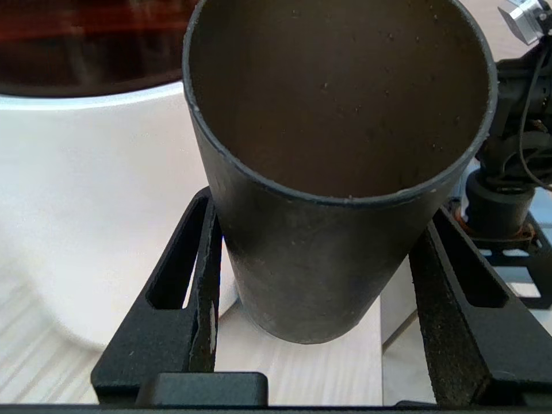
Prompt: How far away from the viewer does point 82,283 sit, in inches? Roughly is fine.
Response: I'd say 11 inches.

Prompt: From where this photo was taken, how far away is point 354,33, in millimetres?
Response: Its depth is about 135 millimetres.

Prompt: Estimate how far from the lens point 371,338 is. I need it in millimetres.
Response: 365 millimetres.

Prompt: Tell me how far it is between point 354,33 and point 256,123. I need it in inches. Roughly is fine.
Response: roughly 2 inches

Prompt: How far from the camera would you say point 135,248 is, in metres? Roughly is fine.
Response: Roughly 0.25 metres from the viewpoint.

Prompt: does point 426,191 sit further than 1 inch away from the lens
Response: Yes

